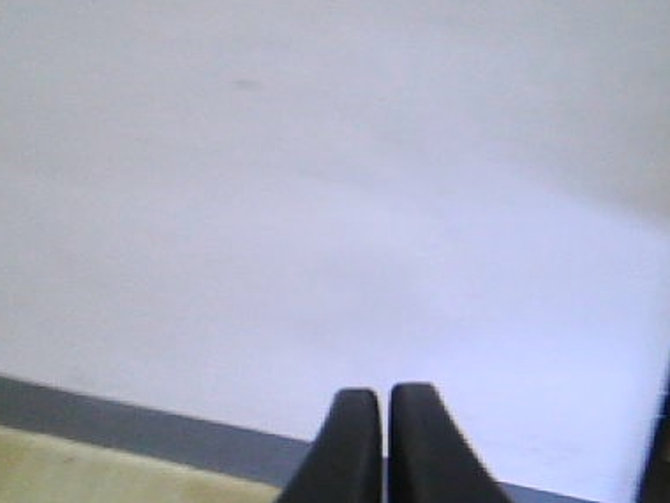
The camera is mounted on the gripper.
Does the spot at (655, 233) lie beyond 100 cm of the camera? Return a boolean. False
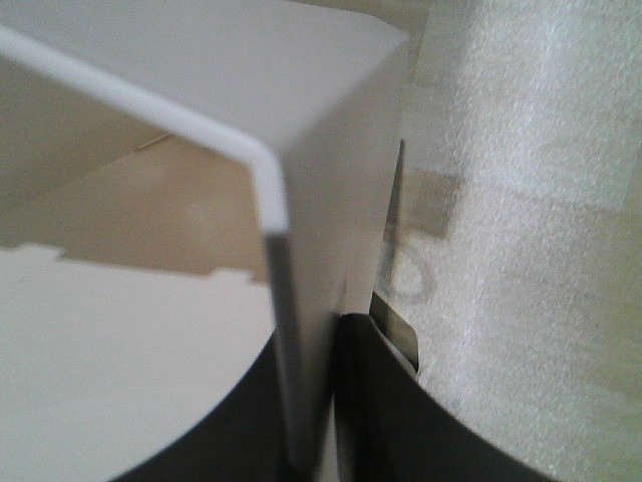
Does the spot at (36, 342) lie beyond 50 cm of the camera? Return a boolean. False
